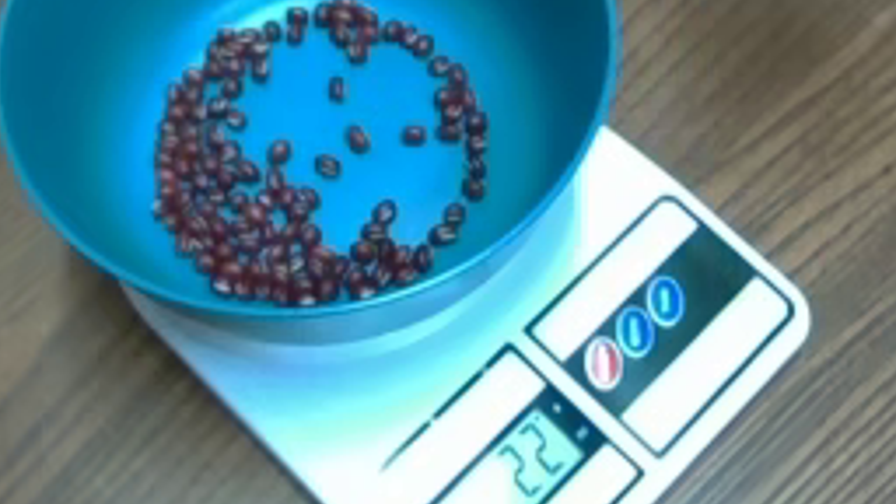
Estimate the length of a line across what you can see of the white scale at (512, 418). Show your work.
True span ≈ 15.1 cm
Edge pixels: (305, 489), (639, 155)
Apparent span = √((639 − 305)² + (489 − 155)²) = 472 px
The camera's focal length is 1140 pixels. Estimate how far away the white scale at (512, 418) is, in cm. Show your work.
Distance from the camera = focal length × true span ÷ apparent span = 1140 × 15.1 ÷ 472 = 36.5 cm
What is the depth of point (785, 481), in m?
0.345
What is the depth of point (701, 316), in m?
0.350
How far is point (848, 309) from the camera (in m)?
0.367
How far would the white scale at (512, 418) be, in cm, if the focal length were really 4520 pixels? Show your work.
Distance from the camera = focal length × true span ÷ apparent span = 4520 × 15.1 ÷ 472 = 144.6 cm
